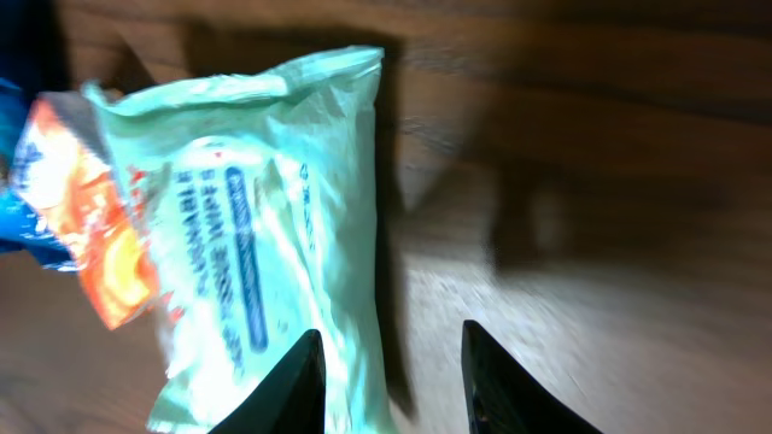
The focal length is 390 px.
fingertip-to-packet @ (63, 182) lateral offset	Left: 10cm.
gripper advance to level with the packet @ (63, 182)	5cm.
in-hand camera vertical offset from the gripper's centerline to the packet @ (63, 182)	Up: 3cm.
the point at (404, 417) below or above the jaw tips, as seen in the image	Below.
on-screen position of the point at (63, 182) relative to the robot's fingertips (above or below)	Above.
